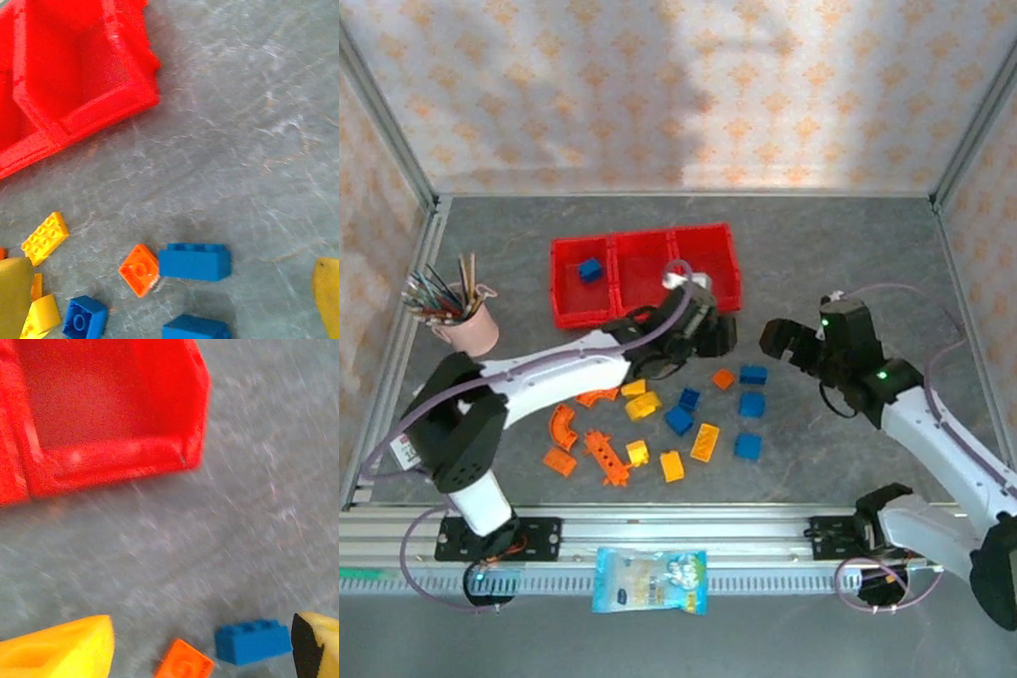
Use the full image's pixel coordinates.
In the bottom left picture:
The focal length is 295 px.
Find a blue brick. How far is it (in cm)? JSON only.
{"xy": [252, 640], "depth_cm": 20.6}
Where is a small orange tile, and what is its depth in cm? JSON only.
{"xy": [182, 669], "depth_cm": 20.4}
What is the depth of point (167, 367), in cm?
22.0
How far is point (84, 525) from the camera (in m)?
0.214
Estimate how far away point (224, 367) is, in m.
0.313
